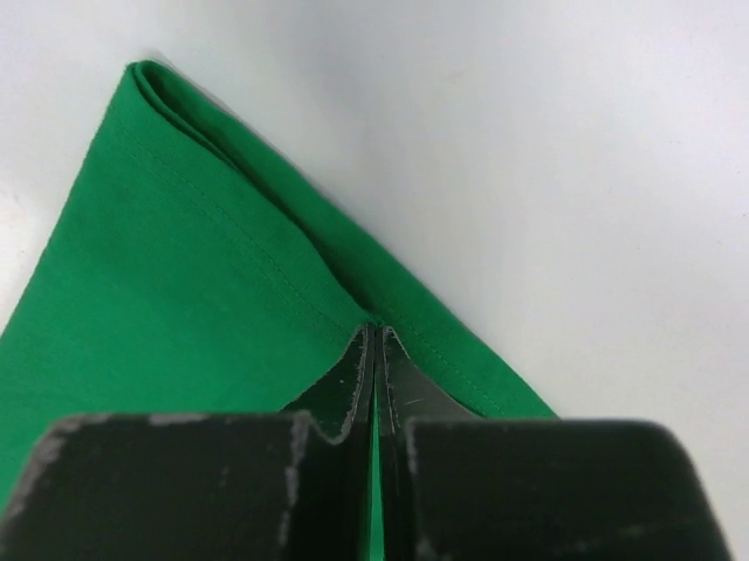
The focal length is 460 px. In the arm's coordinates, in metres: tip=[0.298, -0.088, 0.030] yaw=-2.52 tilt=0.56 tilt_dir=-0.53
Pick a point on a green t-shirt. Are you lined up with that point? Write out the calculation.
Green t-shirt: pixel (177, 317)
Spot straight below the gripper: (384, 320)
Error right in the image ≈ -0.083 m
Error up in the image ≈ -0.007 m
Image right, in the arm's axes = (cos(yaw), sin(yaw)) = (cos(-2.52), sin(-2.52)) = (-0.813, -0.582)
Image up, in the arm's axes = (-sin(yaw), cos(yaw)) = (0.582, -0.813)
Move = error right × image right + error up × image up = -0.083 × (-0.813, -0.582) + (-0.007) × (0.582, -0.813) = (0.063, 0.054) m
Target = tip + move = (0.298, -0.088) + (0.063, 0.054) = (0.361, -0.034) m
Distance to move = √(0.063² + 0.054²) = 0.083 m
Lined up (within 0.02 m)? 0.083 ≥ 0.02, so no
